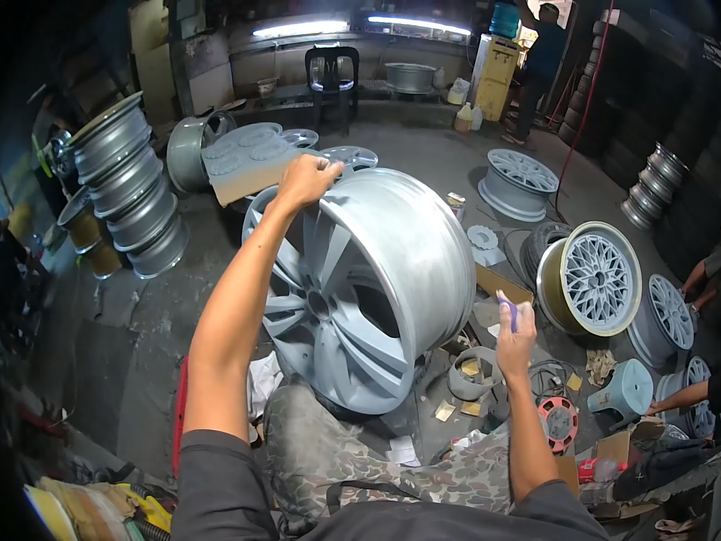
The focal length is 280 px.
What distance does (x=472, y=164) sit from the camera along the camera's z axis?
186.3 cm

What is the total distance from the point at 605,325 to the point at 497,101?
2.46 meters

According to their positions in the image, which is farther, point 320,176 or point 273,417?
point 273,417

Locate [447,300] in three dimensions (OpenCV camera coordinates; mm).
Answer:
(183, 64, 559)

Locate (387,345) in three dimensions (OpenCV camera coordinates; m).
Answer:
(0.045, 0.128, 0.463)

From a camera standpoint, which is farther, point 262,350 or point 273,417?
point 262,350

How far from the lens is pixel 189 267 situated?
1.27 m

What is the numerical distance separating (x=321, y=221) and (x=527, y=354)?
0.41 metres

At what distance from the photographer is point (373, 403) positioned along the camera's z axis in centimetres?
55.8

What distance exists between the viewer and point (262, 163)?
1.05m

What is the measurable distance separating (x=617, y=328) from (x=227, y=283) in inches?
51.53

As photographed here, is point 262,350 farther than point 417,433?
Yes

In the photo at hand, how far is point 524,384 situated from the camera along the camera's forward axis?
1.217ft

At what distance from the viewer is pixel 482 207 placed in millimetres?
1506

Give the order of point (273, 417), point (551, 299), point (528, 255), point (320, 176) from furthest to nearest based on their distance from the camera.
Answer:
point (528, 255) → point (551, 299) → point (273, 417) → point (320, 176)

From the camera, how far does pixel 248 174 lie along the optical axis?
99.2 cm

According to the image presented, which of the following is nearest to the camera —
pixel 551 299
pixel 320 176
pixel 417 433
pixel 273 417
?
pixel 320 176

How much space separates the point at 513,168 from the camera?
4.663ft

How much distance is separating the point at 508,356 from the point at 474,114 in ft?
8.54

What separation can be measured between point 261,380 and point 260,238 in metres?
0.75

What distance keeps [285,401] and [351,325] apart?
7.82 inches

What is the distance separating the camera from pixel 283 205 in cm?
36.2

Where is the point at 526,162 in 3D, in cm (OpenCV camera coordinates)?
(107.0, -73.0, 148.6)
